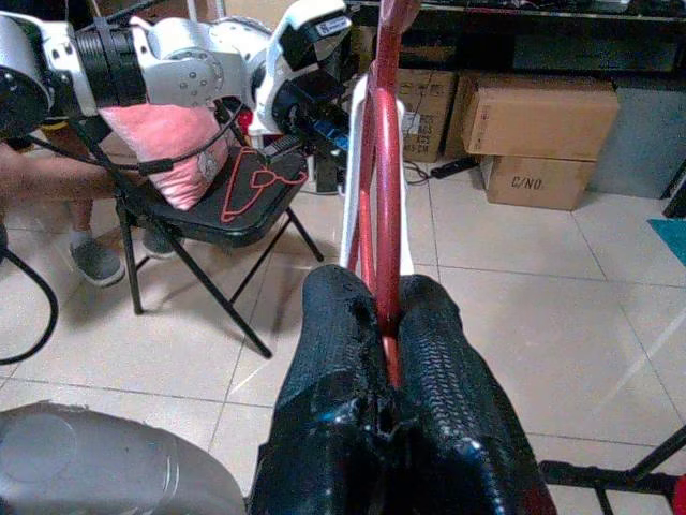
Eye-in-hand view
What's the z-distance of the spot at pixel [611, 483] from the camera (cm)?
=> 83.2
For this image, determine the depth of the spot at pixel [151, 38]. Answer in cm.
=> 32.9
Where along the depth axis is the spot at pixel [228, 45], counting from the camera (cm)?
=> 35.3
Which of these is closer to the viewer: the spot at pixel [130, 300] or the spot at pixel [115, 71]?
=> spot at pixel [115, 71]
